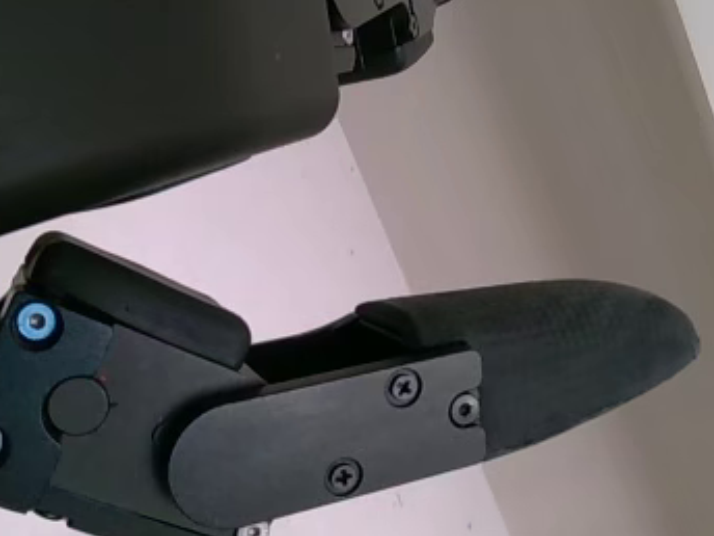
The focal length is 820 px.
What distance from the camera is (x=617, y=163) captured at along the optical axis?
0.511 metres

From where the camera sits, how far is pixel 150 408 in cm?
7.7

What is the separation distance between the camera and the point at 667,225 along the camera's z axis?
1.676 feet

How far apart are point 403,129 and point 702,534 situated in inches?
13.31

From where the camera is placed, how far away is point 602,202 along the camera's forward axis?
1.718 feet

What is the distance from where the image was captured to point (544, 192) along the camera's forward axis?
1.758 ft

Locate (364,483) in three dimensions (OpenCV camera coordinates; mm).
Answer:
(1, 23, 87)

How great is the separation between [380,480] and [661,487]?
532 millimetres

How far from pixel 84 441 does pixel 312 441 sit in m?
0.023

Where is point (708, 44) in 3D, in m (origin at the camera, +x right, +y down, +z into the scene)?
(0.178, -0.114, 0.442)

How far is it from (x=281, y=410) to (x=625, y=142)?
464mm

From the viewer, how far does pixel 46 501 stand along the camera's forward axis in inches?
2.93

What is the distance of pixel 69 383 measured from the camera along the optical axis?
0.073 meters

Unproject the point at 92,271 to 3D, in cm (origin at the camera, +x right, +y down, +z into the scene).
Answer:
(-2.5, 0.0, 7.6)

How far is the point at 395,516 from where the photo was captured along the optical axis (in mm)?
434

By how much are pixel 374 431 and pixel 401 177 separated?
0.489 m

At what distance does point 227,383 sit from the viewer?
81mm
